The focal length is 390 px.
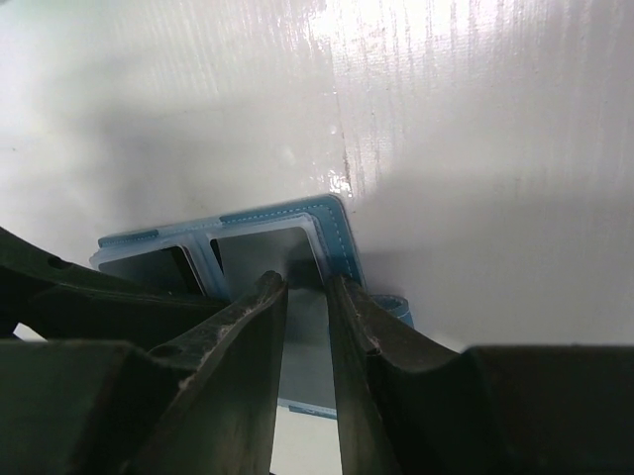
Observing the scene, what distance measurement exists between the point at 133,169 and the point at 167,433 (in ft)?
0.525

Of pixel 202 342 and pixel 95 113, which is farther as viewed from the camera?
pixel 95 113

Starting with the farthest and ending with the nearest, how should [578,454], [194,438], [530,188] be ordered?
[530,188] → [194,438] → [578,454]

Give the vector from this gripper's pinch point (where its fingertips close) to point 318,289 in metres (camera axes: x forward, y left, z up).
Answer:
(0.005, -0.002, -0.004)

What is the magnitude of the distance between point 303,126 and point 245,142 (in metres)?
0.026

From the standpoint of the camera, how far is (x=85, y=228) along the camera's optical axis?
21.3 cm

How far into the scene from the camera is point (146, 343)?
16.8 cm

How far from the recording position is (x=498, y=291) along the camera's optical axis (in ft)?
0.411

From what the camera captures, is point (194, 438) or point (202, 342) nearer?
point (194, 438)

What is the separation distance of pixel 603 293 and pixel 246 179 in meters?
0.123

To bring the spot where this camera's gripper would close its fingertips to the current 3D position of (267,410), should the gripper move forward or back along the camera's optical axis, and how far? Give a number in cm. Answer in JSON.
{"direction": "back", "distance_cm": 5.4}

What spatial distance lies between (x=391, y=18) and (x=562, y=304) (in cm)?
9.8

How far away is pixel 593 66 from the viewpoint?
0.093 m

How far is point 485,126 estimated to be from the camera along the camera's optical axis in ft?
0.353

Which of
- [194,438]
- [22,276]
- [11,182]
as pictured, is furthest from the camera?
[11,182]

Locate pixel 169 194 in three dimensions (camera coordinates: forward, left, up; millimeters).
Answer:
(172, 66, 17)

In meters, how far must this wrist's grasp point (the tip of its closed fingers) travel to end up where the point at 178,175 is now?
0.073

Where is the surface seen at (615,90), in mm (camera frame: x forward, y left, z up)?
(93, -71, 34)

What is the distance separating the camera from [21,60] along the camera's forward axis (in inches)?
7.12

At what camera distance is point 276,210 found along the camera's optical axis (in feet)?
0.492

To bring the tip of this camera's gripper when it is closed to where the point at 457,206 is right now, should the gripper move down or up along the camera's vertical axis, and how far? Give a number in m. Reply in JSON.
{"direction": "up", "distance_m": 0.027}

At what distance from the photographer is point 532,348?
0.111 ft

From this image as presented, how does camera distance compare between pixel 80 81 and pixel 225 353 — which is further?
pixel 80 81

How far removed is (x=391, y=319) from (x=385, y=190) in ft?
0.154

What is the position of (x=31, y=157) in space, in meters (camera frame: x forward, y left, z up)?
(0.210, 0.158, 0.041)

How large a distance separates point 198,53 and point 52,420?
13.5 cm

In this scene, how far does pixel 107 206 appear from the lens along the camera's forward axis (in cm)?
19.6
